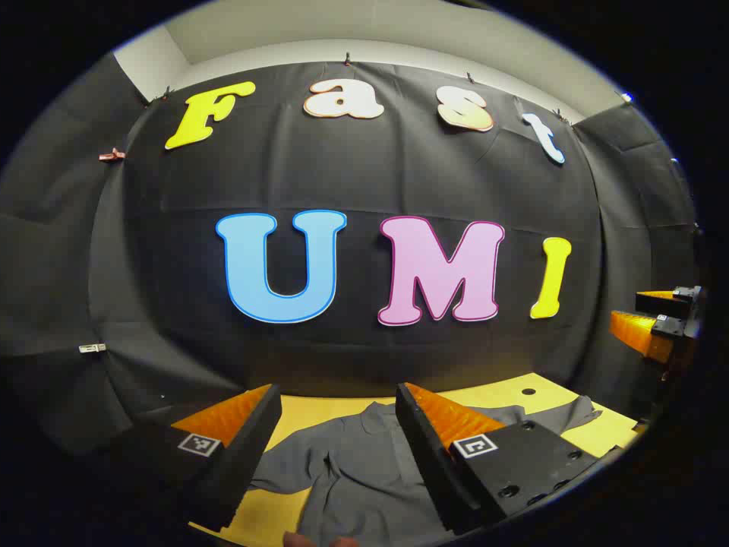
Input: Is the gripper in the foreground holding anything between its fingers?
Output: No, its fingers are open and nothing is held between them.
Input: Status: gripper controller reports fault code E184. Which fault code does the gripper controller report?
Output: Fault code E184
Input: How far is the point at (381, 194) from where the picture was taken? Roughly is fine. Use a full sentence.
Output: The distance from the camera to the point at (381, 194) is 590 mm.
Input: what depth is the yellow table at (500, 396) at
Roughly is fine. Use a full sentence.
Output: Measured from the camera, the yellow table at (500, 396) is 601 mm away.
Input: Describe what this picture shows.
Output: A fisheye view shows a gripper with orange-sided fingers over a dark grey shirt on a yellow surface, in front of a black cloth backdrop with colourful letters on it.
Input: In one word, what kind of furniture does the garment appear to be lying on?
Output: Table
